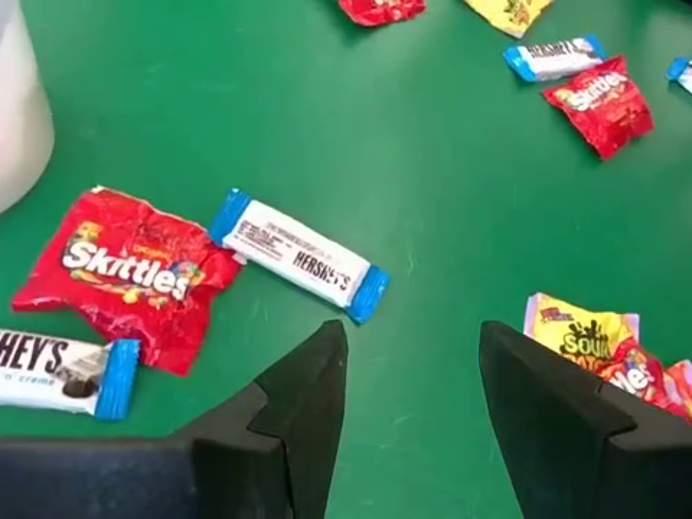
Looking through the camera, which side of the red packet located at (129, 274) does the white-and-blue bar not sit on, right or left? left
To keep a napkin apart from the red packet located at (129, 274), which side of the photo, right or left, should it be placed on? right
